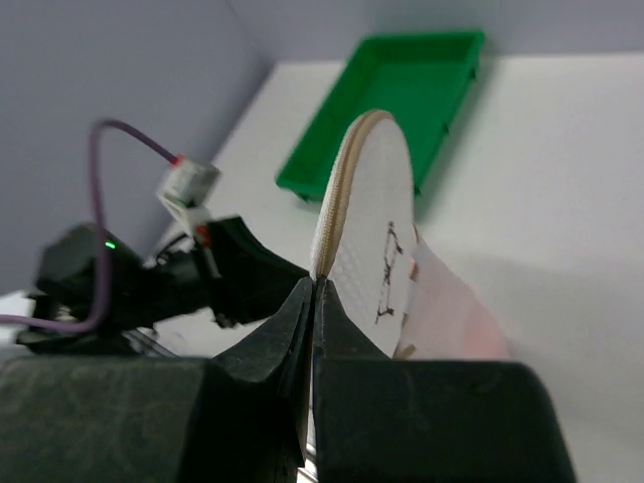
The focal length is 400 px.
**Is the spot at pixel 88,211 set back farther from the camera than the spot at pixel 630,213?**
Yes.

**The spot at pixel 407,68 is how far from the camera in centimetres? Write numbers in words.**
Seventy-seven centimetres.

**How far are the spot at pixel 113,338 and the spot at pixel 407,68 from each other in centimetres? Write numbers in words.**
Sixty-nine centimetres.

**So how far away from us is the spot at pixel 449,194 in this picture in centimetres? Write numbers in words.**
Sixty centimetres.

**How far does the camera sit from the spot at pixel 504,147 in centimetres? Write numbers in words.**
Sixty centimetres.

